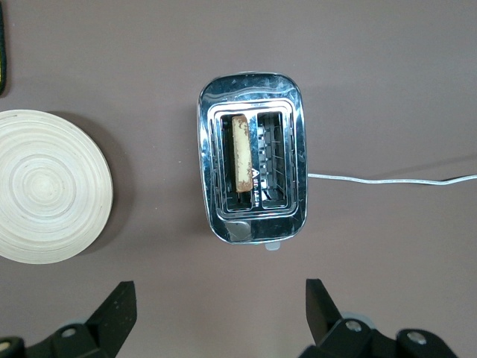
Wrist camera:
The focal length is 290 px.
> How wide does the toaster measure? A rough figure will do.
0.15 m
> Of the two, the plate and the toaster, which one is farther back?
the plate
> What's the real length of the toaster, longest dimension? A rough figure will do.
0.25 m
